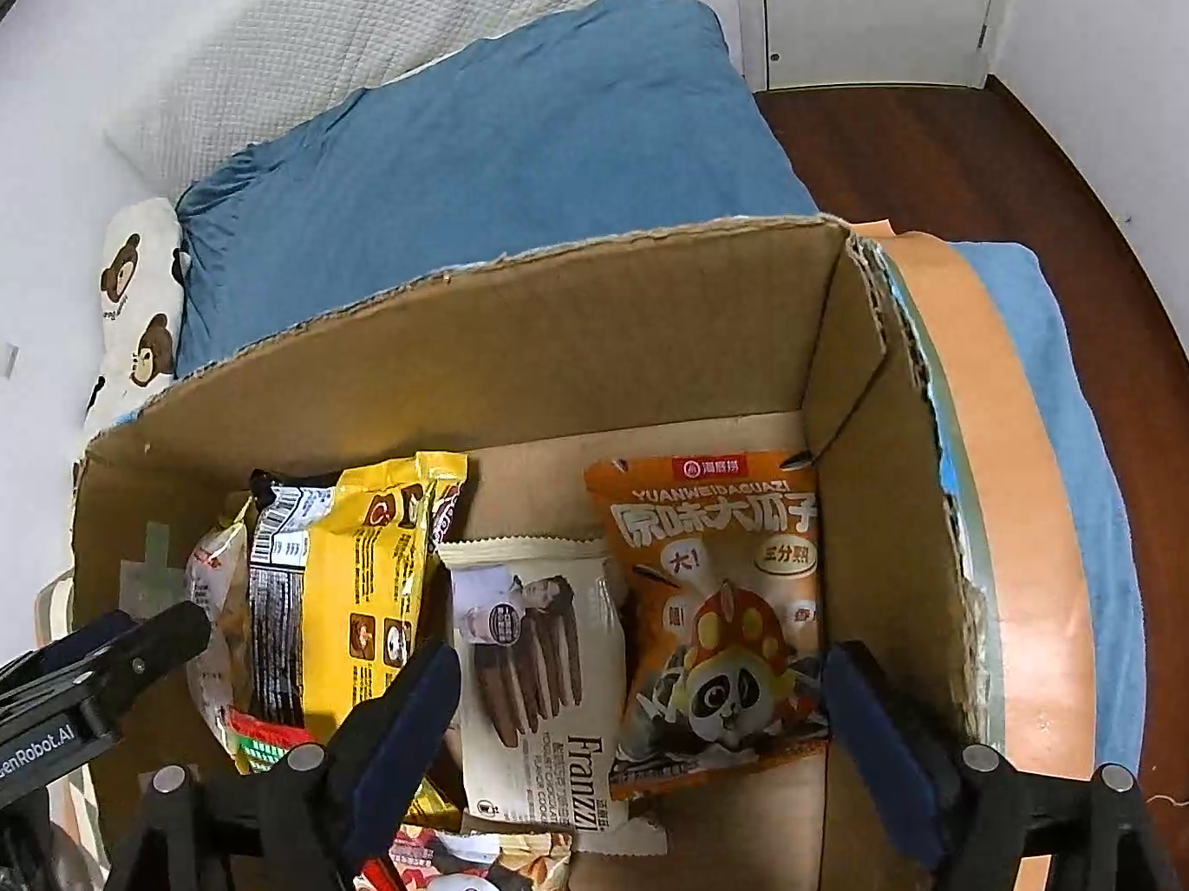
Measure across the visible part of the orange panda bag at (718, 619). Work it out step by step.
True size: about 6.2 cm
Edge pixels: (627, 627), (819, 611)
Size in pixels = sqrt((819 - 627)^2 + (627 - 611)^2) = 193 px
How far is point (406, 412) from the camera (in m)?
0.167
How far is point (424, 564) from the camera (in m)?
0.177
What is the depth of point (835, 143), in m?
1.163
